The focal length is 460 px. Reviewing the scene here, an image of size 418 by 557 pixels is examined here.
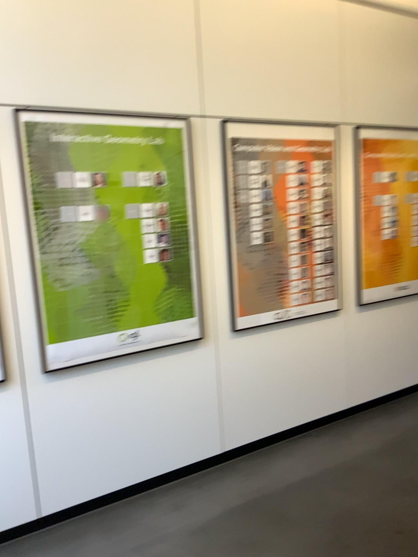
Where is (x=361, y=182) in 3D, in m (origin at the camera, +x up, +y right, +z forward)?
(0.65, 1.11, 3.31)

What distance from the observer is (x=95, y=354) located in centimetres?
244

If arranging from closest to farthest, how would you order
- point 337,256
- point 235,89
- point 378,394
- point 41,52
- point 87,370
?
point 41,52, point 87,370, point 235,89, point 337,256, point 378,394

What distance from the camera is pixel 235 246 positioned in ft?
9.30

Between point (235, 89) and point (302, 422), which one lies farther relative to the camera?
point (302, 422)

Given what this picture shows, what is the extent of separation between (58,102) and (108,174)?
16.3 inches

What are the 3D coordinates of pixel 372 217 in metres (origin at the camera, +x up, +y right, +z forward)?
(0.40, 1.21, 3.38)

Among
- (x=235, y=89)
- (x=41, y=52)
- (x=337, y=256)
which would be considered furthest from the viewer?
(x=337, y=256)

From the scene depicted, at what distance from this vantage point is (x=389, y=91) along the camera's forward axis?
3402mm

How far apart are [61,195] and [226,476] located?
6.15 ft

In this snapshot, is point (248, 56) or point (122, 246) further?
point (248, 56)

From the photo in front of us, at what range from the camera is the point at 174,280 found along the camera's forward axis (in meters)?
2.63

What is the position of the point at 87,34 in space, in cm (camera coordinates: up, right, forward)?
(119, -61, 230)

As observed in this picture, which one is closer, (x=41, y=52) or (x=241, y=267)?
(x=41, y=52)

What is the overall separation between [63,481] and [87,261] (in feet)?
3.87

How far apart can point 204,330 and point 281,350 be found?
2.03ft

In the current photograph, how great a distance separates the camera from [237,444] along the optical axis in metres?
2.98

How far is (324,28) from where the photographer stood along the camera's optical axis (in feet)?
10.00

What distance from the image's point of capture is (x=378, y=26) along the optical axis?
3289mm

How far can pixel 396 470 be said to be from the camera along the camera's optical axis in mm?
2709

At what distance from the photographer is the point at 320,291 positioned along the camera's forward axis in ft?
10.5

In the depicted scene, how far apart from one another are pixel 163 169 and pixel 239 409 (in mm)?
1588

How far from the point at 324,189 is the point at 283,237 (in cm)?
48
